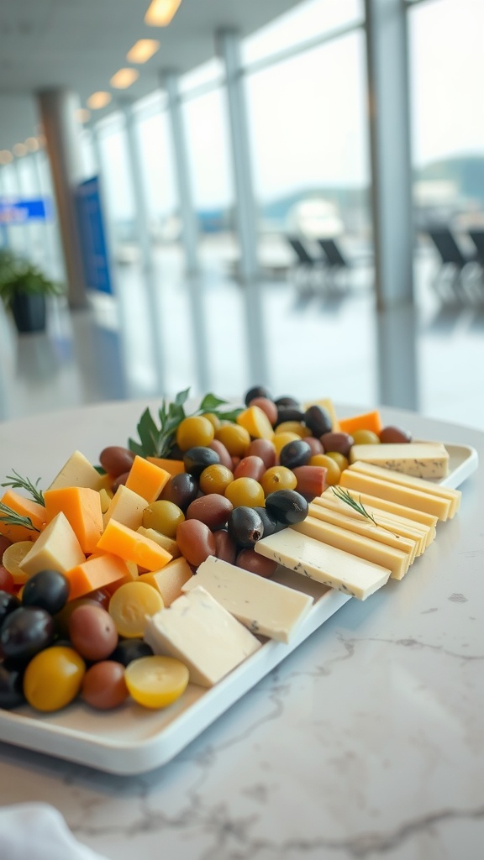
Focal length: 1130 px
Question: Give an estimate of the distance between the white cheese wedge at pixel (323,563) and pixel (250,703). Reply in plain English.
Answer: Around 8.7 cm.

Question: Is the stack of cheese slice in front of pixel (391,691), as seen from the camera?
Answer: no

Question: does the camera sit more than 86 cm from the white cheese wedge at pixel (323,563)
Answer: no

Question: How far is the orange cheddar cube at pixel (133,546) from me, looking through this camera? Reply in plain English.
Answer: About 53.2 cm.

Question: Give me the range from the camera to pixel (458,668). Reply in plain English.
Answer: Pixel (458,668) sits about 50.3 cm away.

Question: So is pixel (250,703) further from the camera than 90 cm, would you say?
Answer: no

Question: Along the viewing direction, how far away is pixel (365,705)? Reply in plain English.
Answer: It's about 48.4 cm away.

